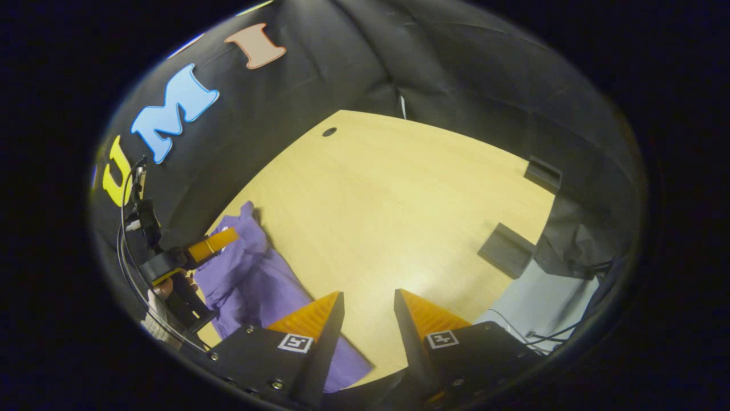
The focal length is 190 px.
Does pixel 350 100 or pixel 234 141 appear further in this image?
pixel 350 100

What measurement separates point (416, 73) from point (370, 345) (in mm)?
842

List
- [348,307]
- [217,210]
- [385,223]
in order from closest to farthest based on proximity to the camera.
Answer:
[348,307]
[385,223]
[217,210]

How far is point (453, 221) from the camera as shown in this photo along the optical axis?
0.822 feet

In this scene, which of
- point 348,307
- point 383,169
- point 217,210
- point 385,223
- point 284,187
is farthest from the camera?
point 217,210

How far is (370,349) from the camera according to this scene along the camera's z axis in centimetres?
18.5

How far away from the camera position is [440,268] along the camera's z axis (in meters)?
0.222

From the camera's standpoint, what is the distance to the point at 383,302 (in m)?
0.222

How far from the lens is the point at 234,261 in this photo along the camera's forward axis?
366 mm

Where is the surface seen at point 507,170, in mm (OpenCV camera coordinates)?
(253, -81, 251)

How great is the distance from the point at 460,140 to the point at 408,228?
0.249 m

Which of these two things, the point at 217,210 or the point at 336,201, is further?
the point at 217,210

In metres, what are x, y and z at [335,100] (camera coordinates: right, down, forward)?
(-0.129, -0.530, 0.643)

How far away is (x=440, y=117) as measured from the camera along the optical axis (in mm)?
588

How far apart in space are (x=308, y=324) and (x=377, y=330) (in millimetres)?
161

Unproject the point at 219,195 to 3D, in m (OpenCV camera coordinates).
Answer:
(-0.597, -0.068, 0.572)

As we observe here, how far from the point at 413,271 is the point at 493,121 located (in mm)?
595

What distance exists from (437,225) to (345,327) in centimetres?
22.1

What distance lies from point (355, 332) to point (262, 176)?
0.637 m

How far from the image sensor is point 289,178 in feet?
1.649

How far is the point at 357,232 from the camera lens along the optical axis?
307 mm

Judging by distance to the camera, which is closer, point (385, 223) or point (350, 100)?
point (385, 223)

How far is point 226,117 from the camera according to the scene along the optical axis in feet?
1.388
